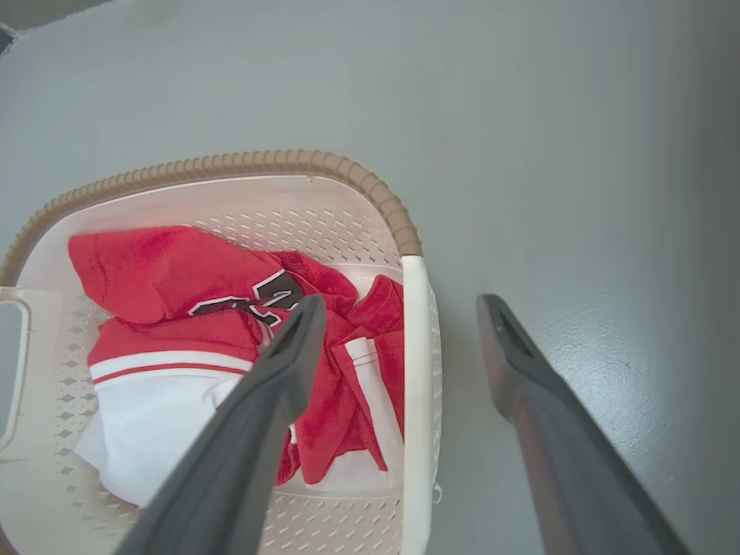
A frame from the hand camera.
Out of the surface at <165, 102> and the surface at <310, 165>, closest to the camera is the surface at <310, 165>.
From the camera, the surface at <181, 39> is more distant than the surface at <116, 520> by 23.8 centimetres.
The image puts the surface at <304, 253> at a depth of 31.0 centimetres.
